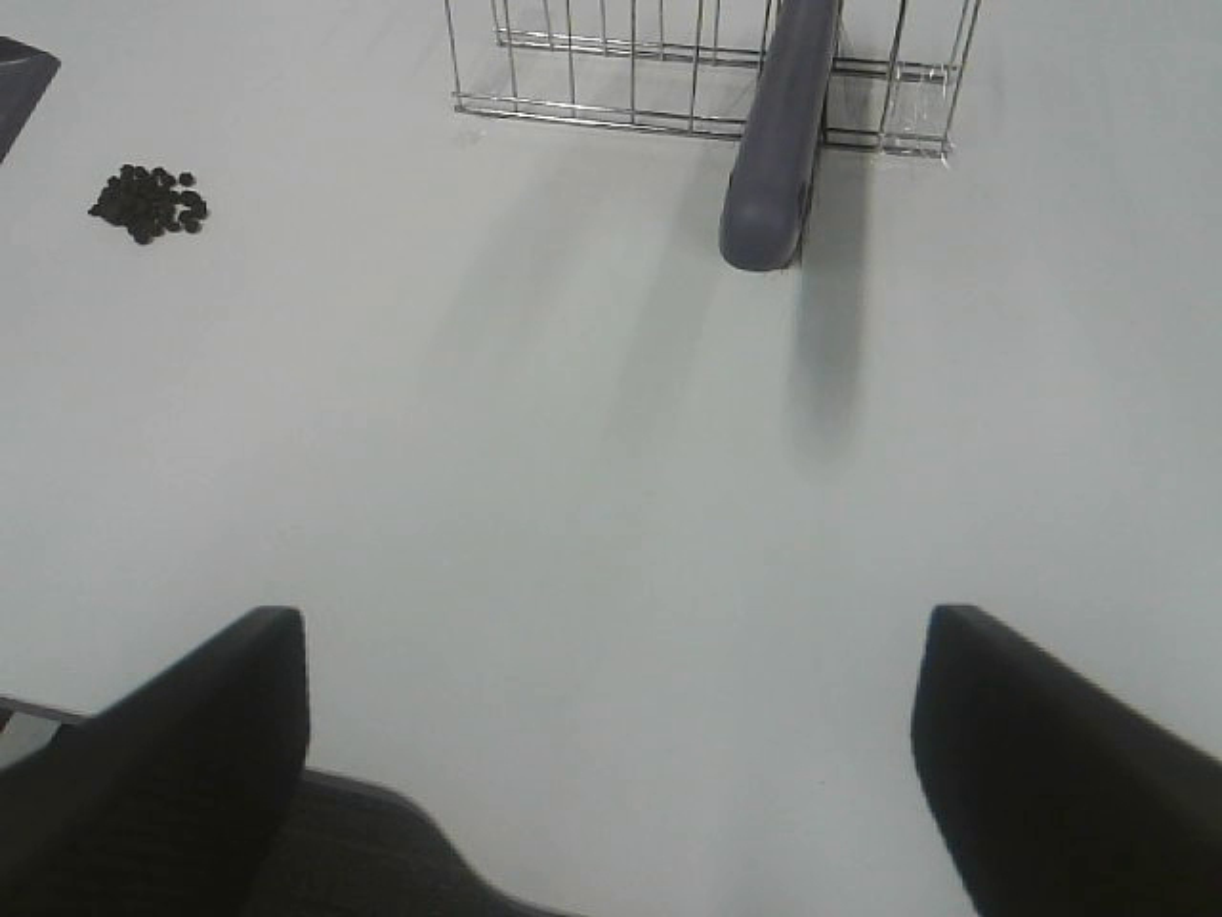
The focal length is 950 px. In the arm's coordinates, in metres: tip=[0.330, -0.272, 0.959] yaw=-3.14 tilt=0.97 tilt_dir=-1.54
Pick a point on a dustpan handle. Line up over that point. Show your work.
Dustpan handle: at (766, 195)
Going straight down, the gripper lands: below the picture
Offset right in the picture: about 0.051 m
Offset up in the picture: about 0.206 m
Picture right, in the arm's axes = (cos(yaw), sin(yaw)) = (cos(-3.14), sin(-3.14)) = (-1.000, -0.002)
Picture up, in the arm's axes = (-sin(yaw), cos(yaw)) = (0.002, -1.000)
Move = offset right * picture right + offset up * picture up = 0.051 * (-1.000, -0.002) + 0.206 * (0.002, -1.000) = (-0.051, -0.206) m
Goal = tip + move = (0.330, -0.272) + (-0.051, -0.206) = (0.279, -0.478) m
Distance to move = sqrt((-0.051)^2 + (-0.206)^2) = 0.212 m
Lined up to begin with (within 0.02 m)? 0.212 >= 0.02, so no
